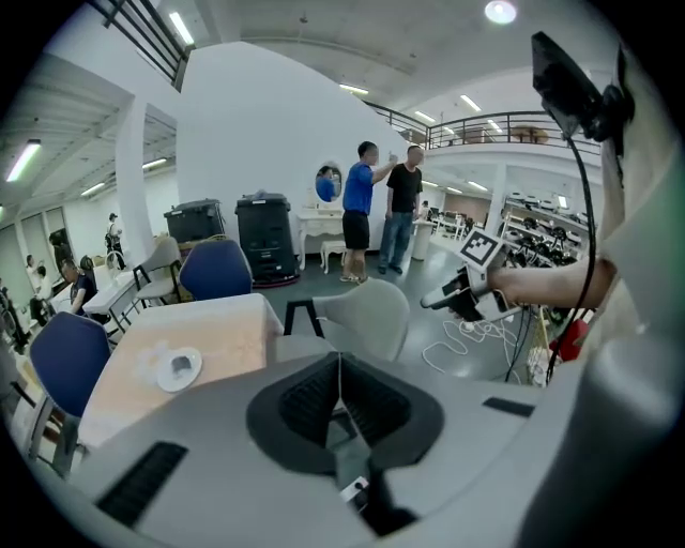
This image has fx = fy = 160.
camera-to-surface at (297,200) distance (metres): 2.20
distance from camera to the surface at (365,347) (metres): 0.57
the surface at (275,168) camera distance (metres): 1.92
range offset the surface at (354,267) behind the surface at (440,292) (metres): 1.73
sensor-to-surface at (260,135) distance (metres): 1.65
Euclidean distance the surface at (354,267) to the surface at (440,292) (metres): 1.73
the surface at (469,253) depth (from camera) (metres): 0.24
